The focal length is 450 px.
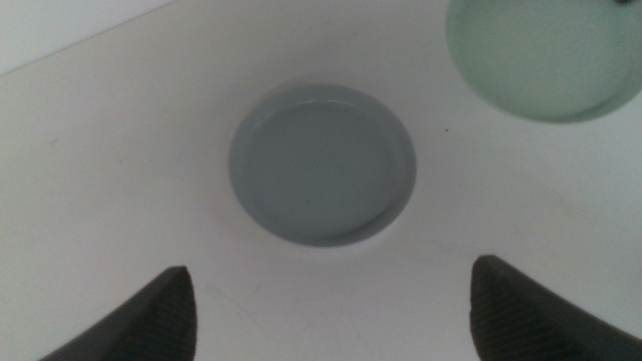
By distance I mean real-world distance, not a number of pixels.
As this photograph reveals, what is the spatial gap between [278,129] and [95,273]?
230mm

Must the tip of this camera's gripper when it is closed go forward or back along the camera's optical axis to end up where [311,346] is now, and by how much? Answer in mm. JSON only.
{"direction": "forward", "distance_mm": 275}

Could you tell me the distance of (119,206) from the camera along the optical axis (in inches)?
17.74

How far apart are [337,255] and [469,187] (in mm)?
157

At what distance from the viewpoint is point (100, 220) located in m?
0.442

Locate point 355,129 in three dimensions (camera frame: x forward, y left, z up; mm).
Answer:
(512, -39, 57)

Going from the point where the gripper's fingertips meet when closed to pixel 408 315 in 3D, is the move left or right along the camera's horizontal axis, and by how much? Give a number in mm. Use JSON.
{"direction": "right", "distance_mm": 75}

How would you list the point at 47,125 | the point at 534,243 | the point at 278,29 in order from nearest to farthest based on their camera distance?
the point at 534,243 < the point at 47,125 < the point at 278,29

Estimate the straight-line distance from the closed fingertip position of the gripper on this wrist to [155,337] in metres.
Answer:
0.046

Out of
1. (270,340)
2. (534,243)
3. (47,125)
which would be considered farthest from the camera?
(47,125)

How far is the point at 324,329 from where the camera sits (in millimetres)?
402

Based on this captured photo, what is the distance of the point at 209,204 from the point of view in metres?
0.457

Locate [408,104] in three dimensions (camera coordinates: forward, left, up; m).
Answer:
(0.541, -0.105, 0.090)

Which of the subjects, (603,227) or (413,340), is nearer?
(413,340)

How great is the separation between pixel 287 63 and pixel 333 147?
147 millimetres

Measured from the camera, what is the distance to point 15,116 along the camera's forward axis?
496 millimetres

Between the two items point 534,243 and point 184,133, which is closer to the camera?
point 534,243

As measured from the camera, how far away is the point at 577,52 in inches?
18.28

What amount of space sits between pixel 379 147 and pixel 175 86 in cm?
25.4

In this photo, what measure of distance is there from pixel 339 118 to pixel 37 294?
0.341 meters

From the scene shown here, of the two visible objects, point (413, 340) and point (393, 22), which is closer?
point (413, 340)

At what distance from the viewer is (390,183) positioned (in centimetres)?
46.8

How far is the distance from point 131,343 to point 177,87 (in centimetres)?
49.7

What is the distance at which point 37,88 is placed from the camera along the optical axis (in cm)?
51.8

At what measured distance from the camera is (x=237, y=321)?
0.402 metres

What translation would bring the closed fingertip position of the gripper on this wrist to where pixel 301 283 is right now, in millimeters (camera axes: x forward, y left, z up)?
(301, 22, -64)

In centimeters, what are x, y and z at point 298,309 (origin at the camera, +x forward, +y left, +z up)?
(40.9, 2.0, -11.6)
